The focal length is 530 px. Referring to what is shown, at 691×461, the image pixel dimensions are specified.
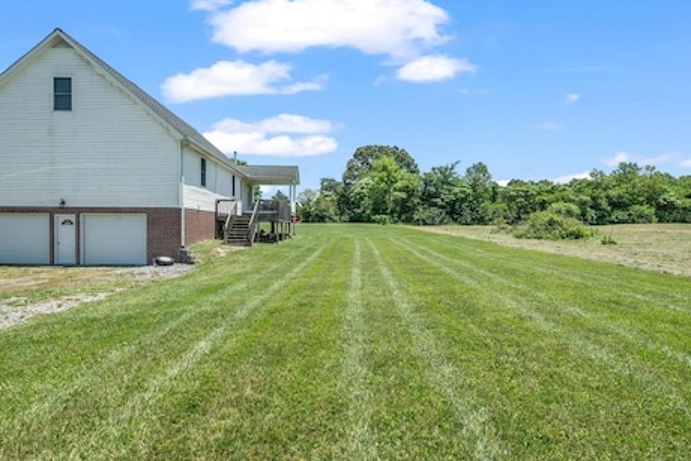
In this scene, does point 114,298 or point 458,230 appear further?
point 458,230

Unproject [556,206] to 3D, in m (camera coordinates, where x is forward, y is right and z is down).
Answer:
(42.52, 16.71, -1.88)

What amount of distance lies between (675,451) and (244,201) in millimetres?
33284

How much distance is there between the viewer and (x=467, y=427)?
4001 mm

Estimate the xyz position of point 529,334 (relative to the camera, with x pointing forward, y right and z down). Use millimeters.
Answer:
(6826, 2348, 1329)

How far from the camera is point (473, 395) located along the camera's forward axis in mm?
4647

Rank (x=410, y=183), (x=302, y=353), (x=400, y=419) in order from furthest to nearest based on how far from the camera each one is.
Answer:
(x=410, y=183) > (x=302, y=353) > (x=400, y=419)

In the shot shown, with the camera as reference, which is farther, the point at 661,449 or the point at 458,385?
the point at 458,385

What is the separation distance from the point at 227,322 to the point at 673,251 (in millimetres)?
21372

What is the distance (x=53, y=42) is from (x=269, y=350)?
54.9 ft

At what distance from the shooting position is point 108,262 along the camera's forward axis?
18.6 m

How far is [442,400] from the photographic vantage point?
455 cm

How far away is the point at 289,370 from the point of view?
17.5 ft

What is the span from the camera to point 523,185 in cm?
6178

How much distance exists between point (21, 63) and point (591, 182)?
2631 inches

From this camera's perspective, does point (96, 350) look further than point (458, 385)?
Yes

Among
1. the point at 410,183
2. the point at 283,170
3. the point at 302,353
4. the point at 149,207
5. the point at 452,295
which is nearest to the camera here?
the point at 302,353

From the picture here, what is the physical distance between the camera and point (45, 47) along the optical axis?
58.4 feet

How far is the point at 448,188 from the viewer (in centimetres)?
6682

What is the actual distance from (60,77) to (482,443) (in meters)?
19.2

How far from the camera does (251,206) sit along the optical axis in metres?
36.9

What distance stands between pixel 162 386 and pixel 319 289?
20.0 ft

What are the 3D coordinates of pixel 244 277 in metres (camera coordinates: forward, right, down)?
(12.82, -2.47, 1.14)
